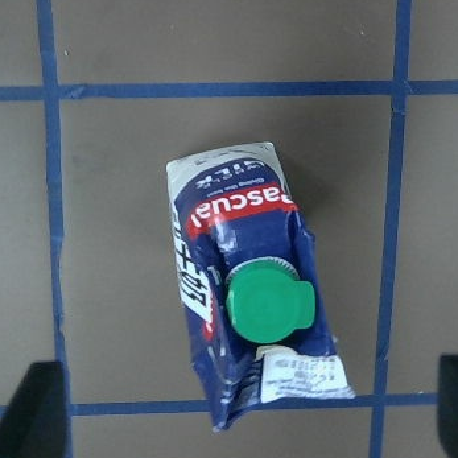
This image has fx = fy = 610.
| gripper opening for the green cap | 0.03 metres |
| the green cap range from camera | 0.24 metres |
